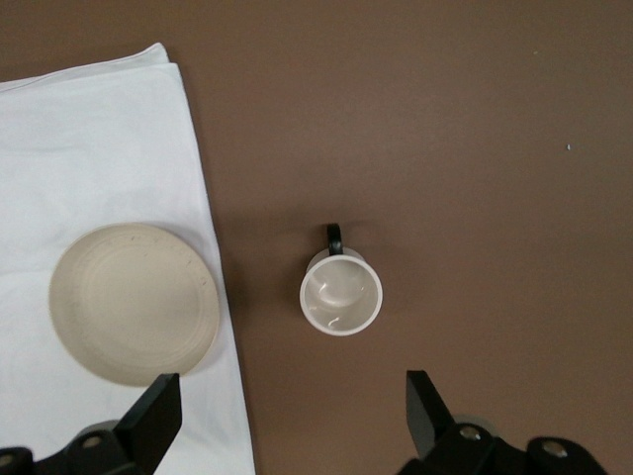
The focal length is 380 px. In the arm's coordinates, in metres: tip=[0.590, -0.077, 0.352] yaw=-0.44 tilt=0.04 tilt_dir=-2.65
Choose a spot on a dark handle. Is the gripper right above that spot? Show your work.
Dark handle: at (334, 244)
Going straight down, the gripper lands at: (313, 244)
Offset right in the picture ≈ 0.027 m
Offset up in the picture ≈ 0.007 m
Picture right, in the arm's axes = (cos(yaw), sin(yaw)) = (cos(-0.44), sin(-0.44)) = (0.905, -0.426)
Picture up, in the arm's axes = (-sin(yaw), cos(yaw)) = (0.426, 0.905)
Move = offset right * picture right + offset up * picture up = 0.027 * (0.905, -0.426) + 0.007 * (0.426, 0.905) = (0.027, -0.005) m
New position = tip + move = (0.590, -0.077) + (0.027, -0.005) = (0.617, -0.082) m
Length of the move = sqrt(0.027^2 + (-0.005)^2) = 0.027 m
Lined up (within 0.02 m)? 0.027 >= 0.02, so no
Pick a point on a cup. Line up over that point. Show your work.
Cup: at (341, 289)
Going straight down, the gripper lands at: (313, 244)
Offset right in the picture ≈ 0.037 m
Offset up in the picture ≈ -0.062 m
Picture right, in the arm's axes = (cos(yaw), sin(yaw)) = (cos(-0.44), sin(-0.44)) = (0.905, -0.426)
Picture up, in the arm's axes = (-sin(yaw), cos(yaw)) = (0.426, 0.905)
Move = offset right * picture right + offset up * picture up = 0.037 * (0.905, -0.426) + (-0.062) * (0.426, 0.905) = (0.007, -0.072) m
New position = tip + move = (0.590, -0.077) + (0.007, -0.072) = (0.597, -0.149) m
Length of the move = sqrt(0.007^2 + (-0.072)^2) = 0.072 m
Already lined up (within 0.02 m)? 0.072 >= 0.02, so no
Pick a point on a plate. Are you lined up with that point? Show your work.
Plate: at (135, 307)
Going straight down, the gripper lands at: (313, 244)
Offset right in the picture ≈ -0.246 m
Offset up in the picture ≈ -0.081 m
Picture right, in the arm's axes = (cos(yaw), sin(yaw)) = (cos(-0.44), sin(-0.44)) = (0.905, -0.426)
Picture up, in the arm's axes = (-sin(yaw), cos(yaw)) = (0.426, 0.905)
Move = offset right * picture right + offset up * picture up = -0.246 * (0.905, -0.426) + (-0.081) * (0.426, 0.905) = (-0.257, 0.031) m
New position = tip + move = (0.590, -0.077) + (-0.257, 0.031) = (0.333, -0.046) m
Length of the move = sqrt((-0.257)^2 + 0.031^2) = 0.259 m
Lined up (within 0.02 m)? 0.259 >= 0.02, so no
